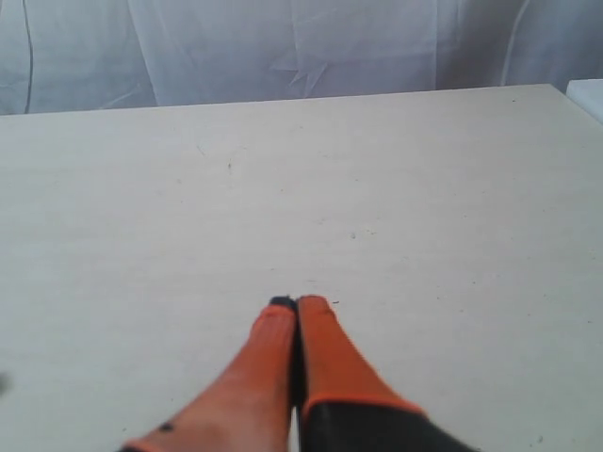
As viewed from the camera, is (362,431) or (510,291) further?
(510,291)

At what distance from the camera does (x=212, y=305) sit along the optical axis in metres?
0.354

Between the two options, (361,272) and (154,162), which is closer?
(361,272)

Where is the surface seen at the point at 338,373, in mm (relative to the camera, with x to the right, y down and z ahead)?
(7, 29, 80)

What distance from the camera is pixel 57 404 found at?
295mm

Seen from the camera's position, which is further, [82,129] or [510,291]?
[82,129]

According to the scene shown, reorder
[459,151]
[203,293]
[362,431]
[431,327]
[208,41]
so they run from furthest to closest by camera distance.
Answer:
[208,41] → [459,151] → [203,293] → [431,327] → [362,431]

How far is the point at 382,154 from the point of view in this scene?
0.515m

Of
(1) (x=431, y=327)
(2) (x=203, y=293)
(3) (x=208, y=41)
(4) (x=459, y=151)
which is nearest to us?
(1) (x=431, y=327)

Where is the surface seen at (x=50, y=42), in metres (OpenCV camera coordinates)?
(-0.370, -0.241, 0.694)

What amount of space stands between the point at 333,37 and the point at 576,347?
0.517 m

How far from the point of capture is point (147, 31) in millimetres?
679

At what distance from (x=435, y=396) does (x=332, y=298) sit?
0.101 metres

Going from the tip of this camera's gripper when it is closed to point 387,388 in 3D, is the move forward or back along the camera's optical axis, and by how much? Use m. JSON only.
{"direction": "back", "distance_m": 0.045}

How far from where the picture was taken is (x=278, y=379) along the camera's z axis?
3.07 inches

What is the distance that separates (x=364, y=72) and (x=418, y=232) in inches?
14.73

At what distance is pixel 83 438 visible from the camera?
0.277 metres

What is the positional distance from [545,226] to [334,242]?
7.14 inches

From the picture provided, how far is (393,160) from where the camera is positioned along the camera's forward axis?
50.5cm

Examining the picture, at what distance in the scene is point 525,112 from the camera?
57.4cm

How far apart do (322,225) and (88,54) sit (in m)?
0.503

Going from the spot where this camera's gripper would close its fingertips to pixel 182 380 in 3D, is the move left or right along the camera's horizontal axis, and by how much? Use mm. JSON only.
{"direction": "left", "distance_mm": 76}

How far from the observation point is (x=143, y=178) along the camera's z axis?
50.6 centimetres

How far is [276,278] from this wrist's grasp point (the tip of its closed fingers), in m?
0.254

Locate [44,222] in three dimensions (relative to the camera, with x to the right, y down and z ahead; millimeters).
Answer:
(-246, 17, 452)

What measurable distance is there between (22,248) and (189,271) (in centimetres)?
16.4

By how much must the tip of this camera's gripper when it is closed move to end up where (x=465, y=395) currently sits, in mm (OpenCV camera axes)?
(101, 83, 163)
